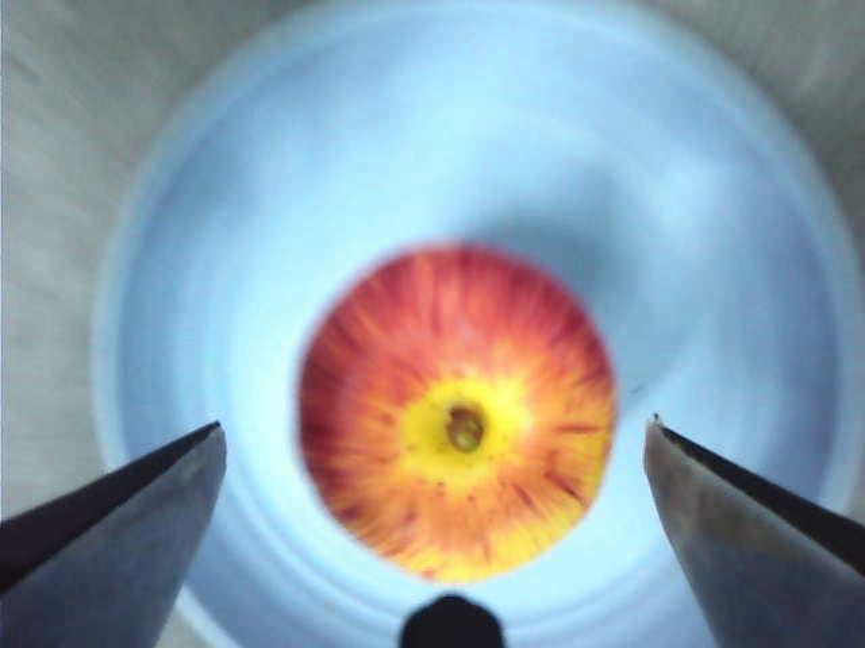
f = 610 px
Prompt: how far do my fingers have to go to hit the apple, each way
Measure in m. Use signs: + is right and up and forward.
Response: (0.003, 0.014, -0.012)

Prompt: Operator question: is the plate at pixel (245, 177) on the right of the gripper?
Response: nope

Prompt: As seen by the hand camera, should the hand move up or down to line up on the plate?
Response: up

